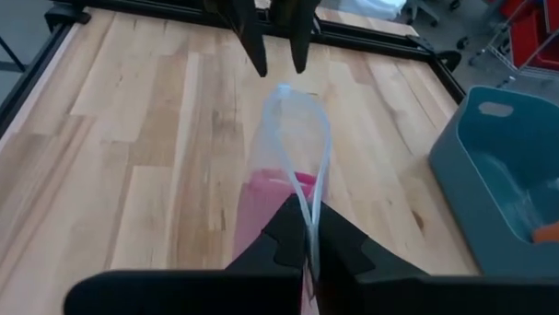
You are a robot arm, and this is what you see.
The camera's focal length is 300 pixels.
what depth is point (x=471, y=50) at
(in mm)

It's about 2970 mm away.

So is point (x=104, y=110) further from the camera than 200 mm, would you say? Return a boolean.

True

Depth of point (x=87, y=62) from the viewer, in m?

About 0.427 m from the camera.

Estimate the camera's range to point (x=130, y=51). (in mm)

Somewhere near 466 mm.

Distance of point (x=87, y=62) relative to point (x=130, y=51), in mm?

The distance is about 65 mm.

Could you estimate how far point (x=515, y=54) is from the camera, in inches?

Its depth is about 100.3 in.

